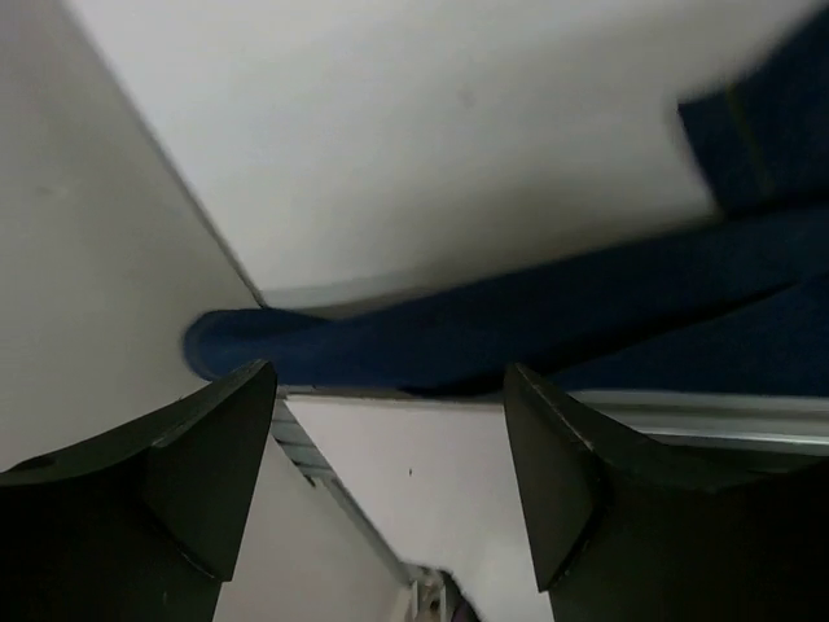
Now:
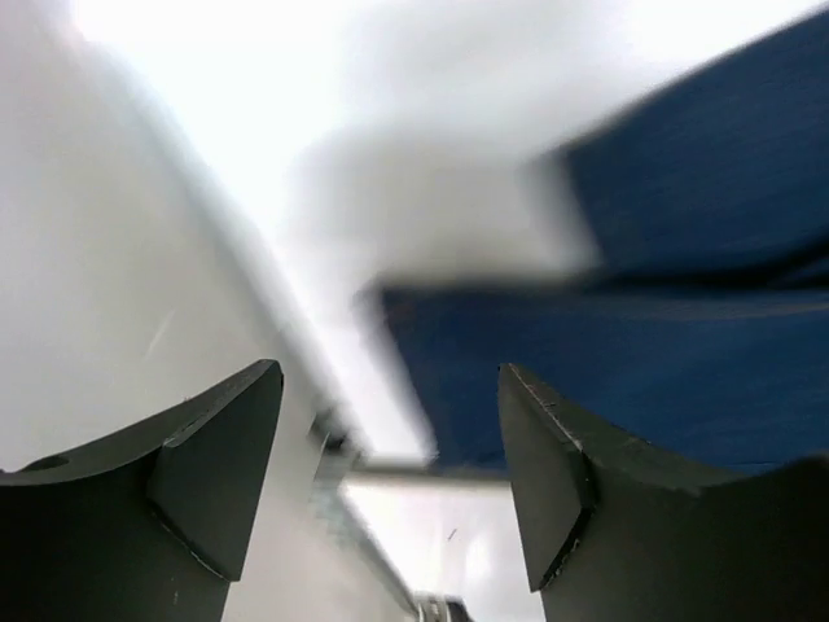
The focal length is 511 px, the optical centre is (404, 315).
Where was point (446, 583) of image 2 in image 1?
[427, 541]
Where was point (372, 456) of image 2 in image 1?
hidden
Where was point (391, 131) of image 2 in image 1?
out of view
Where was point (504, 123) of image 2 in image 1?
out of view
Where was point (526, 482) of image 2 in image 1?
on the gripper
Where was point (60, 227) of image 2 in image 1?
out of view
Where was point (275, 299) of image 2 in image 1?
[164, 128]
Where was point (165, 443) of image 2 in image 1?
on the gripper
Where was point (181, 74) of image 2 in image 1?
out of view
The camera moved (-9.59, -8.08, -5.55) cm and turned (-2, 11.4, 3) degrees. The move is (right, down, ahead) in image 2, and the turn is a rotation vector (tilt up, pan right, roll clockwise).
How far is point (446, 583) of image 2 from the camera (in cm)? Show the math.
In image 1: (427, 541)
Lens distortion: small
Corrected for the turn = (427, 541) rotated by (2, -11.4, -3) degrees = (336, 523)
Parallax in x = 336 - 446 = -110 px
Pixels from centre = 336 - 404 = -68 px
Depth = (focal length × move right - pixels from centre × move ahead) / parallax = (511 × (-9.59) - (-68) × (-5.55)) / (-110) = (-4900.49 - 377.4) / (-110) = -5277.89 / (-110) = 48.0 cm
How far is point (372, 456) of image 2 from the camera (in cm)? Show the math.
In image 1: hidden, so can't triangulate
Depth ≈ 35.6 cm
